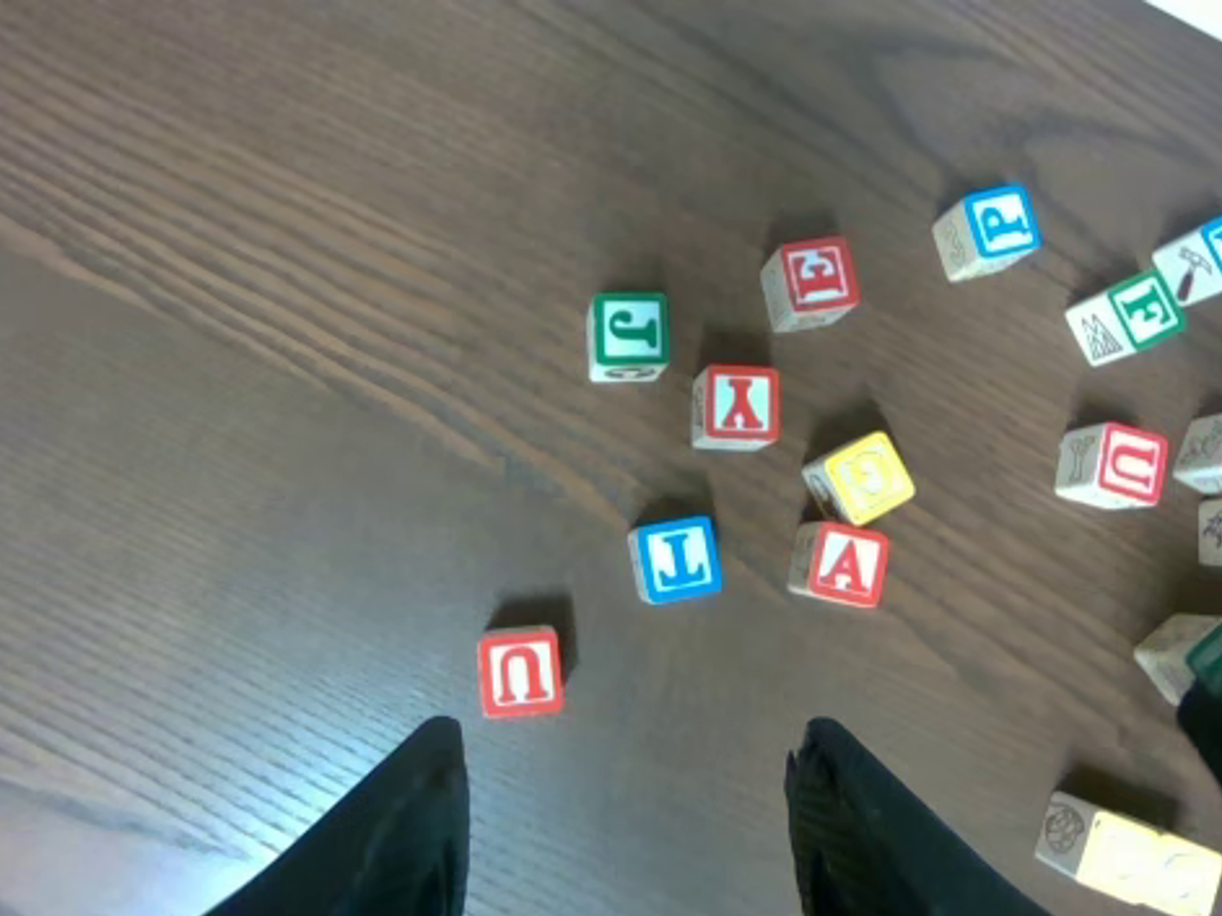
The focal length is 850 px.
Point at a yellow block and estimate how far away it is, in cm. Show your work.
Location: (873, 489)
Edges: (851, 444), (884, 511)
Apparent size = √((884 − 851)² + (511 − 444)²) = 75 px
Real size ≈ 3.1 cm
Distance = focal length × real size ÷ apparent size = 850 × 3.1 ÷ 75 = 35.1 cm
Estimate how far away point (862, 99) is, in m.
0.396
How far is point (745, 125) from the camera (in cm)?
38.8
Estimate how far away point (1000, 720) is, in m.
0.371
